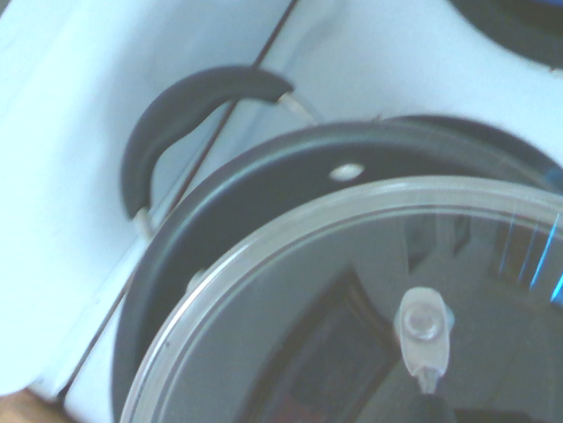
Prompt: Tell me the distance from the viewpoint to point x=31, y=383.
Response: 35 centimetres

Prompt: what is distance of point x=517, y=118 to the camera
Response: 33 centimetres

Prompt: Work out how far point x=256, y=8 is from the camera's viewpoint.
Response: 33 centimetres

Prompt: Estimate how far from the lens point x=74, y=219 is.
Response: 30 centimetres

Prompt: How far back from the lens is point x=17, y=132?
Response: 26 centimetres

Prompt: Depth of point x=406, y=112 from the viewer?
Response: 34 centimetres

